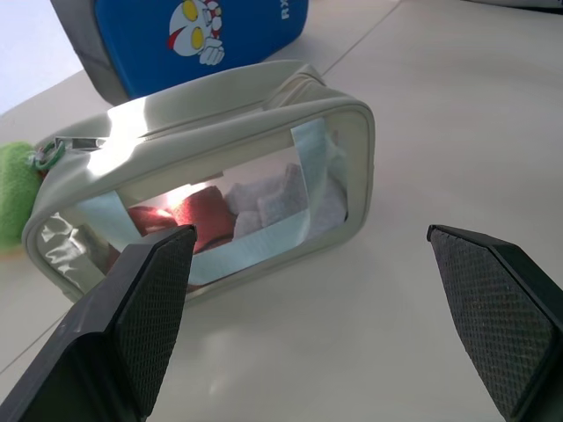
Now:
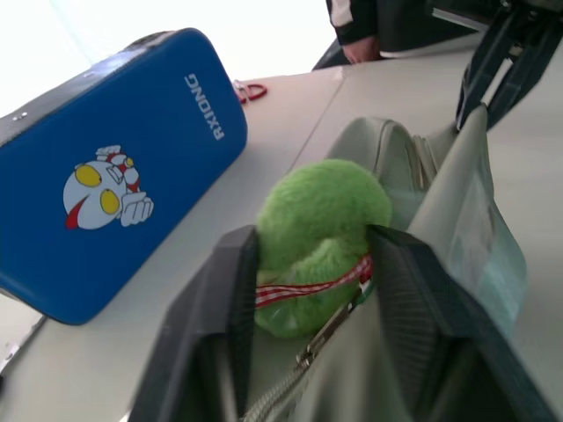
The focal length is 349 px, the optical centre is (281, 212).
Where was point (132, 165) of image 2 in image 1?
[219, 14]
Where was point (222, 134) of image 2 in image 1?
[287, 15]
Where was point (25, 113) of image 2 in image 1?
out of view
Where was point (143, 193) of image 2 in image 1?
[220, 42]
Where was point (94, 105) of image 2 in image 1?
out of view
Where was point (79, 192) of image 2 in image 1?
[181, 21]
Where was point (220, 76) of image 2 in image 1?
out of view
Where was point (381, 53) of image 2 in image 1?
out of view
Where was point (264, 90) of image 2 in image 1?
out of view
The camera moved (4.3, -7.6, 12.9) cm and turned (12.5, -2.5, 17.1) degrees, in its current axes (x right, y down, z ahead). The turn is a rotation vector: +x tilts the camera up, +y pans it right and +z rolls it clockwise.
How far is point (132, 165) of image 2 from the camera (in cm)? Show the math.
In image 1: (219, 14)
Lens distortion: small
Without the rotation = (219, 14) rotated by (-12.5, 2.5, -17.1) degrees = (199, 127)
Parallax in x = 199 - 132 = 67 px
Pixels from centre = 199 - 281 = -82 px
Depth = (focal length * move right - pixels from centre * move ahead) / parallax = (349 * 4.3 - (-82) * 12.9) / 67 = (1500.7 - (-1057.8)) / 67 = 2558.5 / 67 = 38.2 cm
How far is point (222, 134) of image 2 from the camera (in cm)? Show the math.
In image 1: (287, 15)
Lens distortion: small
Without the rotation = (287, 15) rotated by (-12.5, 2.5, -17.1) degrees = (259, 109)
Parallax in x = 259 - 222 = 37 px
Pixels from centre = 259 - 281 = -22 px
Depth = (focal length * move right - pixels from centre * move ahead) / parallax = (349 * 4.3 - (-22) * 12.9) / 37 = (1500.7 - (-283.8)) / 37 = 1784.5 / 37 = 48.2 cm
